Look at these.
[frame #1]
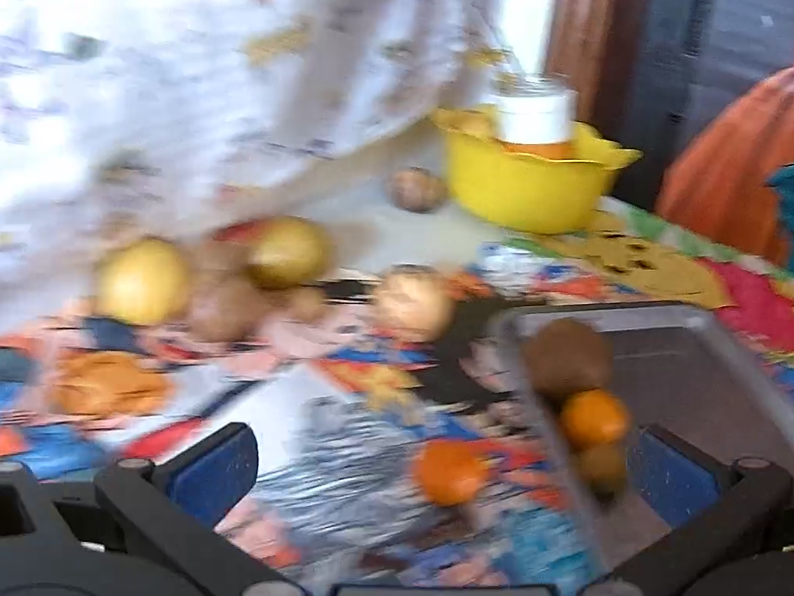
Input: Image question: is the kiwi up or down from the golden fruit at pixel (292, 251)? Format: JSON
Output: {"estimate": "down"}
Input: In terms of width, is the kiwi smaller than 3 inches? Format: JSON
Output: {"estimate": true}
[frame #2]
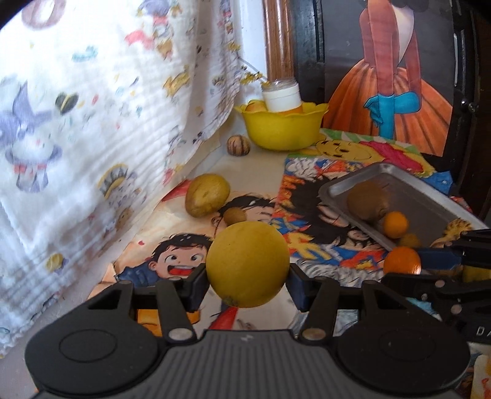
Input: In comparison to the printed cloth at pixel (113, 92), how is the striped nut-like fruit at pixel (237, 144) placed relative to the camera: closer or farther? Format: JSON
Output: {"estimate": "farther"}
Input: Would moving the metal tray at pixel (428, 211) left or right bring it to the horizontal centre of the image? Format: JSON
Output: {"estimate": "left"}
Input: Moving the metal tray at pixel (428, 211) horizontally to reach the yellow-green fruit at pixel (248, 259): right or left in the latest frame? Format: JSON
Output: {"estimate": "left"}
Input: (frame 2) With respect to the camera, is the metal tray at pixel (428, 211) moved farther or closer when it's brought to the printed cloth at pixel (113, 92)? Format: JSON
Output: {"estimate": "closer"}
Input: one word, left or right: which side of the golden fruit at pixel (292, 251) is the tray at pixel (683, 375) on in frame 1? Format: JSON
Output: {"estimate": "right"}
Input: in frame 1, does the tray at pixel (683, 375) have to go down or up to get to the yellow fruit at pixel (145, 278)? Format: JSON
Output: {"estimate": "up"}
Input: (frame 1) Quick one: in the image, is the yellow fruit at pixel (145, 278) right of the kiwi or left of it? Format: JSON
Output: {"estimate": "left"}
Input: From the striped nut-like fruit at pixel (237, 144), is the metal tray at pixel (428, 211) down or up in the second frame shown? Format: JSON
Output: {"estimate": "down"}
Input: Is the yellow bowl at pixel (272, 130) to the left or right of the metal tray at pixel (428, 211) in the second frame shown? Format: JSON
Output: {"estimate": "left"}
